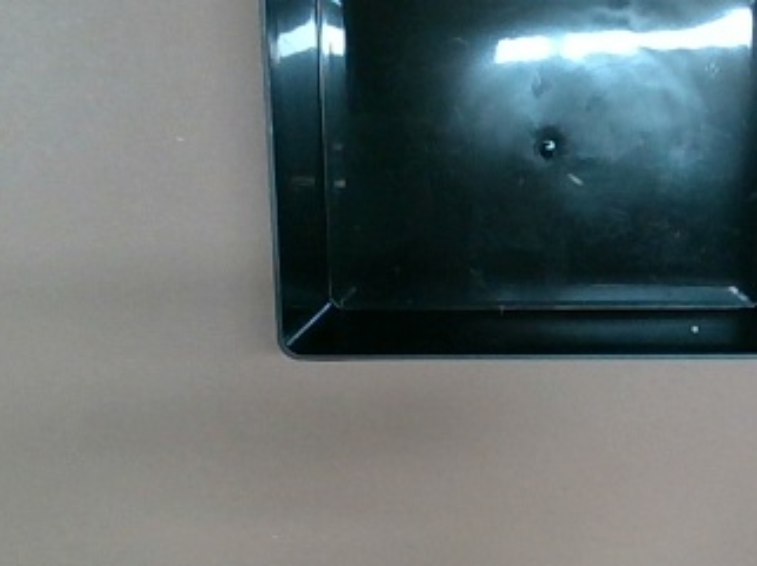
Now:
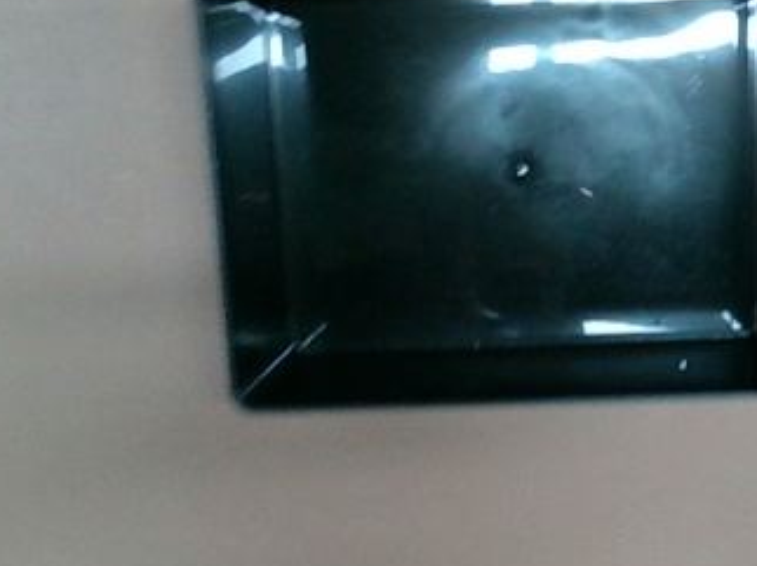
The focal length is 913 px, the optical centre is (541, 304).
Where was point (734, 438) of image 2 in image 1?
[739, 402]
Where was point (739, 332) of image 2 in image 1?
[746, 303]
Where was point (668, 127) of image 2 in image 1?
[687, 110]
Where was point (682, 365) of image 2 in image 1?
[694, 329]
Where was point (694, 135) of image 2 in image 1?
[711, 117]
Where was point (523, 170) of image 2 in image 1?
[550, 145]
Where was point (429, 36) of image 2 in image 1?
[467, 17]
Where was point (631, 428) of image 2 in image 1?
[643, 390]
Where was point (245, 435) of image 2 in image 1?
[282, 387]
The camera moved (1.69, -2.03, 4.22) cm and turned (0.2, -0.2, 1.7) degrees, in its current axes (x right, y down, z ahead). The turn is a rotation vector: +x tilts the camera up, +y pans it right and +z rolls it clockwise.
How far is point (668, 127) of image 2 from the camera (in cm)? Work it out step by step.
Match in image 1: (687, 110)
Lens distortion: small
Without the rotation = (687, 110) rotated by (-0.2, 0.2, -1.7) degrees = (684, 109)
Parallax in y = 109 - 127 = -18 px
Pixels from centre = 109 - 304 = -195 px
Depth = (focal length * move down - pixels from centre * move ahead) / parallax = (913 * (-2.03) - (-195) * 4.22) / (-18) = (-1853.39 - (-822.9)) / (-18) = -1030.49 / (-18) = 57.2 cm
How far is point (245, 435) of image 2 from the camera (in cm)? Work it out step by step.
Match in image 1: (282, 387)
Lens distortion: small
Without the rotation = (282, 387) rotated by (-0.2, 0.2, -1.7) degrees = (288, 398)
Parallax in x = 288 - 245 = 43 px
Pixels from centre = 288 - 541 = -253 px
Depth = (focal length * move right - pixels from centre * move ahead) / parallax = (913 * 1.69 - (-253) * 4.22) / 43 = (1542.97 - (-1067.66)) / 43 = 2610.63 / 43 = 60.7 cm
